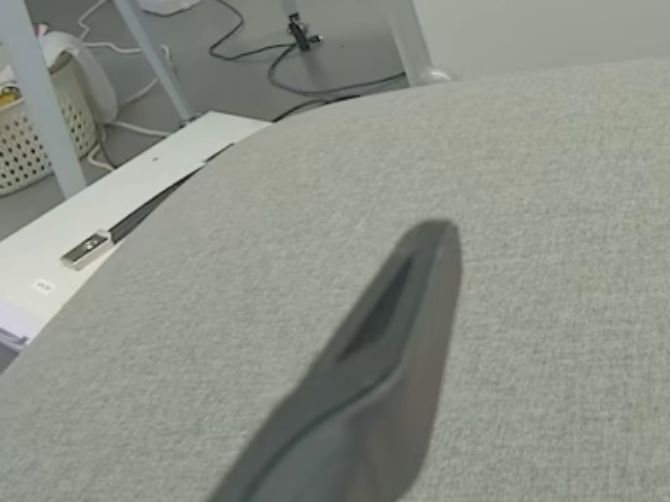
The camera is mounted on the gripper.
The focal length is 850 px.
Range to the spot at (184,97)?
144.0 centimeters.
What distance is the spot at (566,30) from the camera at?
63.1 centimeters.
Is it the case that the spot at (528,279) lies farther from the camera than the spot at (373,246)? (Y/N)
N.
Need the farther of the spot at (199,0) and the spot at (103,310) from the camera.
The spot at (199,0).
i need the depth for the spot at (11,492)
32.1 centimeters.
